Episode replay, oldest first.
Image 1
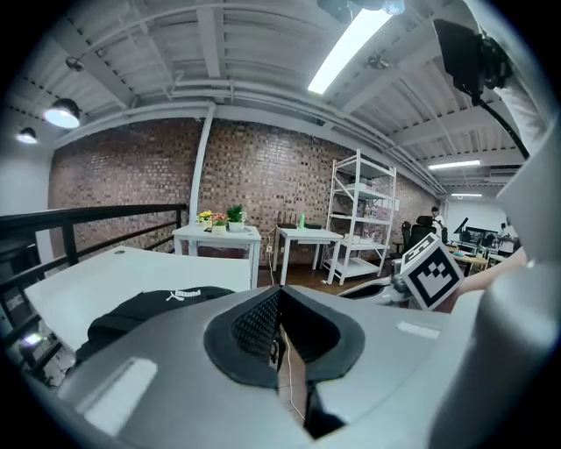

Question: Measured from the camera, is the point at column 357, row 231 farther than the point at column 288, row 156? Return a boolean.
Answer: True

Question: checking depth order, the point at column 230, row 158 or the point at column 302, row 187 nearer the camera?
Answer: point at column 230, row 158

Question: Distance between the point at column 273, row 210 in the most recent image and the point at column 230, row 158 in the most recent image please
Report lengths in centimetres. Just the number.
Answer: 104

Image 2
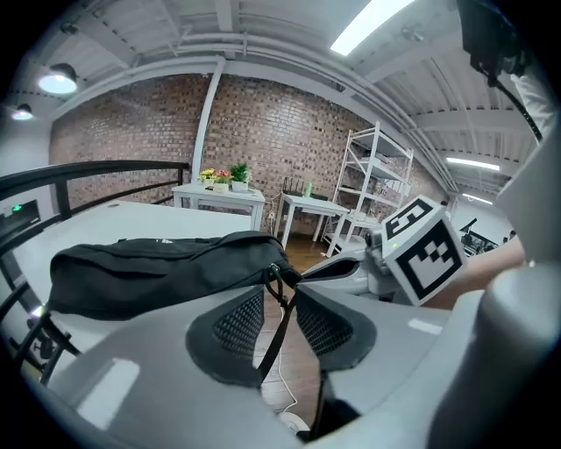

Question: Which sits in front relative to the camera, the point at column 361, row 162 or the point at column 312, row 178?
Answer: point at column 361, row 162

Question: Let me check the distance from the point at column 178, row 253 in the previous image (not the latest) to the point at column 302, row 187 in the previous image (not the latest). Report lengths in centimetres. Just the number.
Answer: 191

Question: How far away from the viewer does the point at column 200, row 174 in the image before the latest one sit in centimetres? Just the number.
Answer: 160

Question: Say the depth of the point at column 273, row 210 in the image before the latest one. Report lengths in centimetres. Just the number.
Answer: 204

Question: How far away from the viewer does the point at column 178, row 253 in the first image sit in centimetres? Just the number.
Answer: 103

